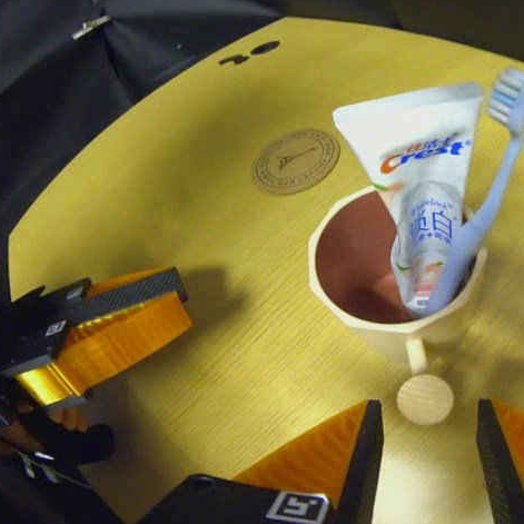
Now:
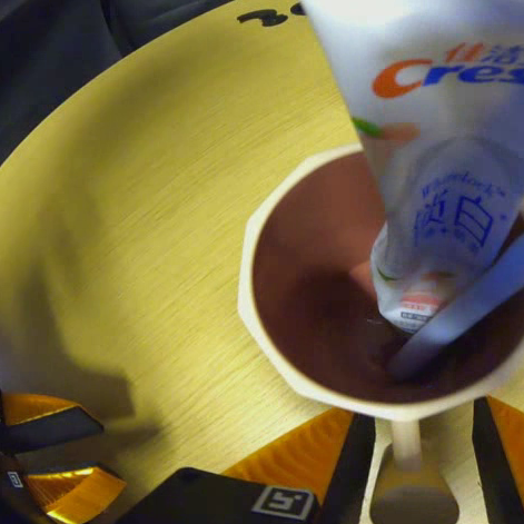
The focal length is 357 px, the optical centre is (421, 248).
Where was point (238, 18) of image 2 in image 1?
[218, 62]
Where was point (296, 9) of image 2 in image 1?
[254, 53]
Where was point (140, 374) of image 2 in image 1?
[156, 229]
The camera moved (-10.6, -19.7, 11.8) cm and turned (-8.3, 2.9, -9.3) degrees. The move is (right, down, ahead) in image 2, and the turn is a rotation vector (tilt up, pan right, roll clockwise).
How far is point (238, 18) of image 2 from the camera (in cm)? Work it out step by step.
Same point in image 1: (218, 62)
Lens distortion: too large to triangulate
Depth by eye ~ 28.8 cm
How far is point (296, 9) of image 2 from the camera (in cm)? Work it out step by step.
Same point in image 1: (254, 53)
Lens distortion: too large to triangulate
Depth by eye ~ 29.3 cm
